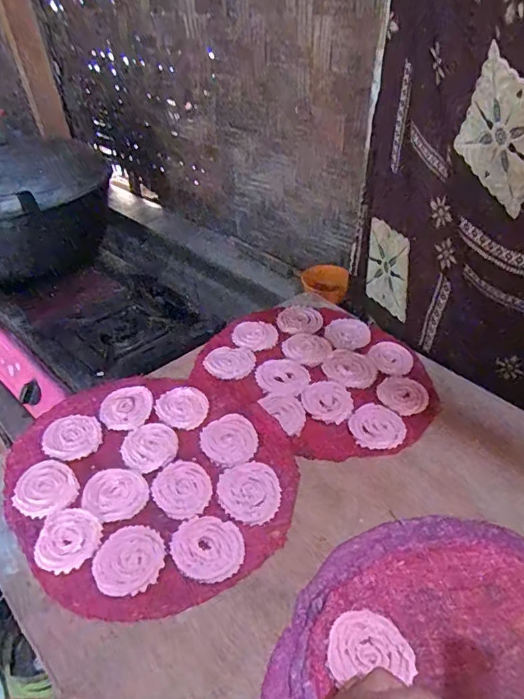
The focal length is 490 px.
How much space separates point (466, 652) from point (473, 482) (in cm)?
21.0

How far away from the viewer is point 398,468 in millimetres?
634

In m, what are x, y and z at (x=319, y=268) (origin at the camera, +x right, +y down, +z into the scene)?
(0.129, -0.184, 1.113)

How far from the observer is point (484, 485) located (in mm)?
620

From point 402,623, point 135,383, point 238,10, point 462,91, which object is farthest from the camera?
point 238,10

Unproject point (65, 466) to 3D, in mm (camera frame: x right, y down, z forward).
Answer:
(-242, 144, 605)

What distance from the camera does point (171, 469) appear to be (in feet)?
2.01

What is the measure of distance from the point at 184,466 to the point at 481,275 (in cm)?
49.1

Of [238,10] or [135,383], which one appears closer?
[135,383]

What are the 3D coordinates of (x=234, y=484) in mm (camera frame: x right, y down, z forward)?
(-34, 164, 599)

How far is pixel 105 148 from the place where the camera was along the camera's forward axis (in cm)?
152.3

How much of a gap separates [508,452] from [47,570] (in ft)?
1.89

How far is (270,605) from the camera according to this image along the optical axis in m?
0.50

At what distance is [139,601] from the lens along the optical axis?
0.50 metres

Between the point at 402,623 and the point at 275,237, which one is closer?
the point at 402,623

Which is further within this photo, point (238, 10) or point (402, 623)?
point (238, 10)

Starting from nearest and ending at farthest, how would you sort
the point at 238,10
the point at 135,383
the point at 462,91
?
the point at 462,91 < the point at 135,383 < the point at 238,10

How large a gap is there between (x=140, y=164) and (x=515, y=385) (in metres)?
1.28

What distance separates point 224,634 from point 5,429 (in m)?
0.72

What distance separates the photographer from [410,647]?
0.46 metres

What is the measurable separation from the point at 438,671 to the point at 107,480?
0.40 meters

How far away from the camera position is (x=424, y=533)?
555mm

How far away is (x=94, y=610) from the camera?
0.49 metres
